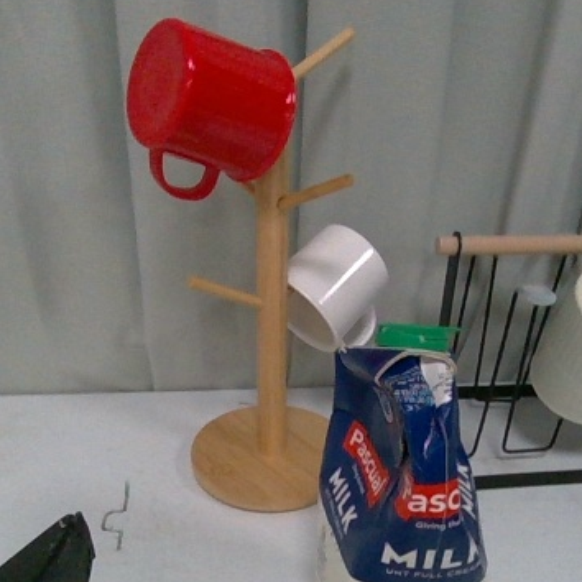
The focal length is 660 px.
fingers-to-milk vertical offset, gripper frame	down 11.5 cm
the milk horizontal side vs hand	right
